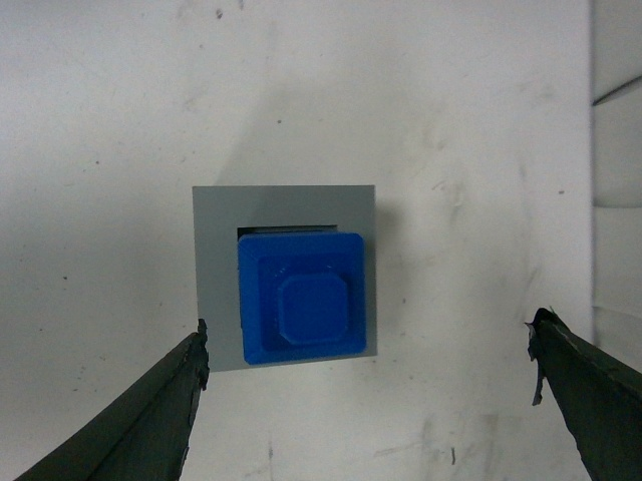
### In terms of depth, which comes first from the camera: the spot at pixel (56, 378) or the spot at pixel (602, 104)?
the spot at pixel (56, 378)

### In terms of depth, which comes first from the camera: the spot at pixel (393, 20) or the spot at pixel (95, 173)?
the spot at pixel (95, 173)

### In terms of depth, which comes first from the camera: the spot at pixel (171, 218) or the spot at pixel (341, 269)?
the spot at pixel (341, 269)

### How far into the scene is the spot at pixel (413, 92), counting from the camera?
11.4in

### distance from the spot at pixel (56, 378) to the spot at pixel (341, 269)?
8.3in

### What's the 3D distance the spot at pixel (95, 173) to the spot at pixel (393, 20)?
8.9in

